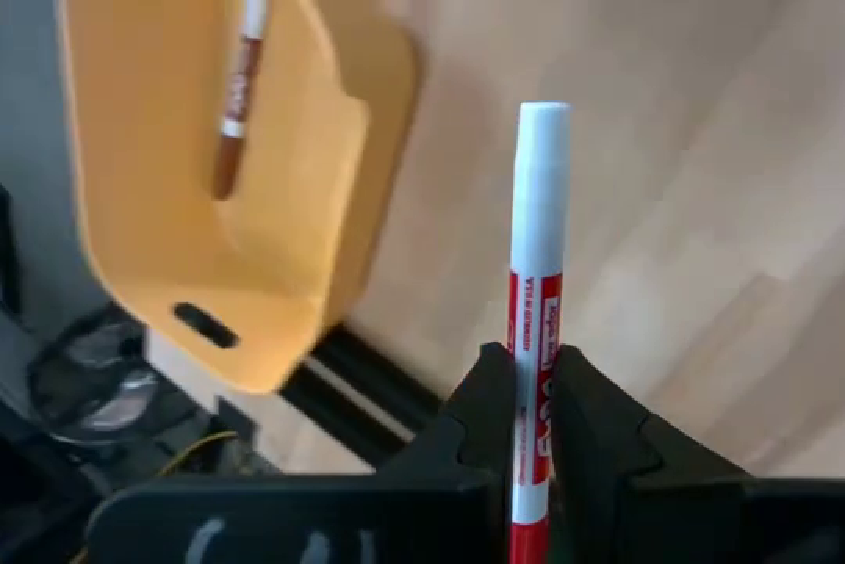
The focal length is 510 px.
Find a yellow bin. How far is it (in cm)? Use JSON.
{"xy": [222, 220], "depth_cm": 32.5}
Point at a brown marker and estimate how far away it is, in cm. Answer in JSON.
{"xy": [235, 108], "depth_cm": 28.6}
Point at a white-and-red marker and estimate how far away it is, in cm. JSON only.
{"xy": [539, 235], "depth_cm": 9.2}
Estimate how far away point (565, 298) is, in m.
0.257
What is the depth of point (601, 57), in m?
0.208
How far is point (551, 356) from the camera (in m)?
0.098
